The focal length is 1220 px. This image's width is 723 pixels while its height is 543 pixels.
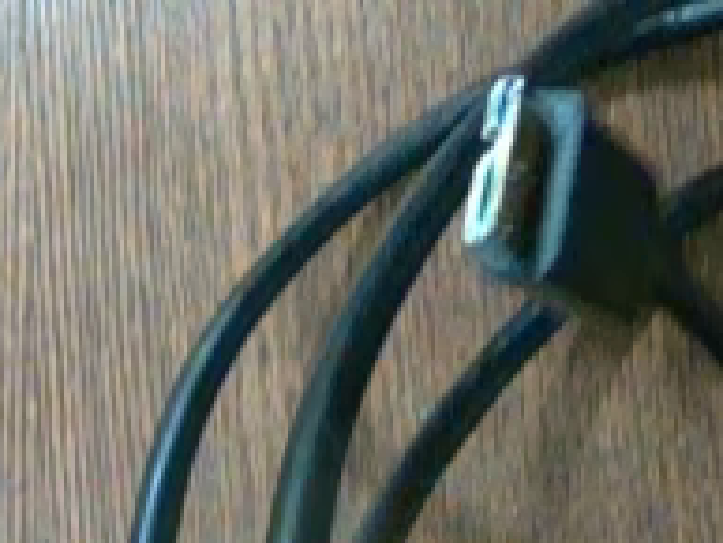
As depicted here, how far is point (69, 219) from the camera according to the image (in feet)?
0.61

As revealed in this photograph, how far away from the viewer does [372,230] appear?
0.18 metres

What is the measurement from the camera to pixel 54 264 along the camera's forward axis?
18.7 cm

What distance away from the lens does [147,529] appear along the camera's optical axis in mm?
175

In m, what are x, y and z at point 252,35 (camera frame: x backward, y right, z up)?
(-0.186, -0.016, 0.036)

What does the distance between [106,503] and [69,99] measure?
0.06 m

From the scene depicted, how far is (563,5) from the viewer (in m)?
0.18

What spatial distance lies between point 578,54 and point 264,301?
0.06 meters

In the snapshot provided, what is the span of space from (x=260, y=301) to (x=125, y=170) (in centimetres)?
3.0

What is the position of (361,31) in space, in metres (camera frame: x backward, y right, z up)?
(-0.183, 0.000, 0.036)

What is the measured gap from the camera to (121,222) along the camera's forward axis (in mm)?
186

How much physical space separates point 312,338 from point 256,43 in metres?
0.05

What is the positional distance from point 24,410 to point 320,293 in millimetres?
46

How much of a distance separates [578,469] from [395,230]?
0.04m

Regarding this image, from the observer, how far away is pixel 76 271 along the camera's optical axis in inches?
7.34

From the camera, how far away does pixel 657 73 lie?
17.5 centimetres

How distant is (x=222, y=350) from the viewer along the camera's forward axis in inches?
7.01

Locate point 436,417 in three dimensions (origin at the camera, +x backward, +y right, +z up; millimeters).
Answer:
(-174, 11, -21)
